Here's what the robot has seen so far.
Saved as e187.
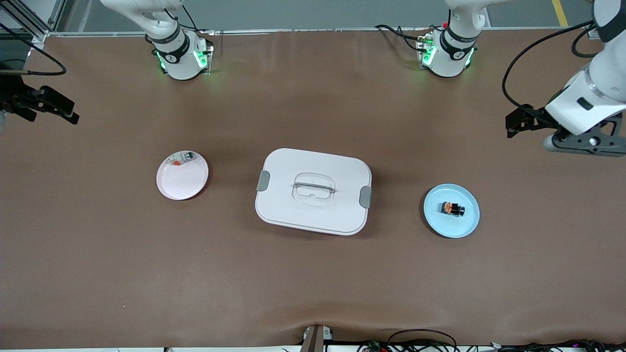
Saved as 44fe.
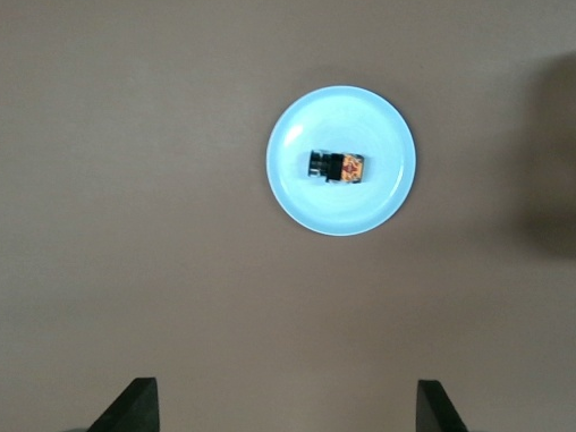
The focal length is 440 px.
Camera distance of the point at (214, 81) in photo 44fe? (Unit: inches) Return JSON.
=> {"estimate_in": 22.6}
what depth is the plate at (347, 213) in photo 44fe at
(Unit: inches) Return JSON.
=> {"estimate_in": 22.6}
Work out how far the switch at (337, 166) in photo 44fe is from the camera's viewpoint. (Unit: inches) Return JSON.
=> {"estimate_in": 21.3}
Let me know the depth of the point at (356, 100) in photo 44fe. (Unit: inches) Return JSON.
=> {"estimate_in": 21.3}
